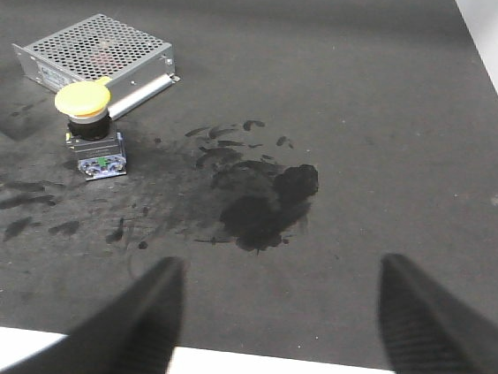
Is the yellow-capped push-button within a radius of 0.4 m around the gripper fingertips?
Yes
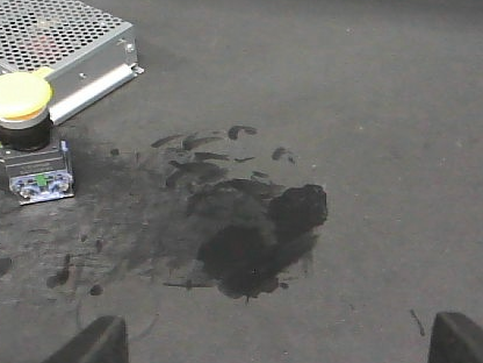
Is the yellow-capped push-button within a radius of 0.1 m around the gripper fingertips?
No
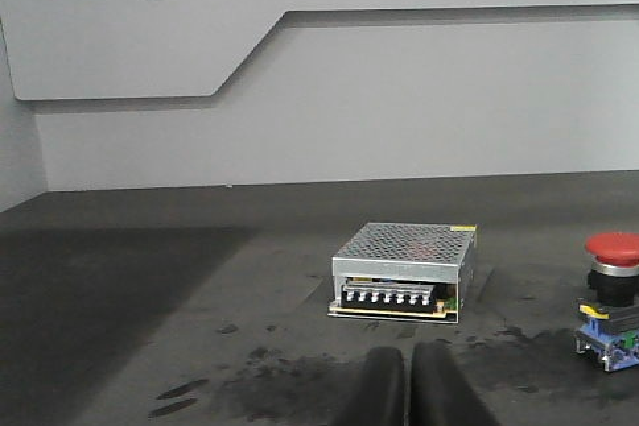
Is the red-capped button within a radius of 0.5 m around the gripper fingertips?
Yes
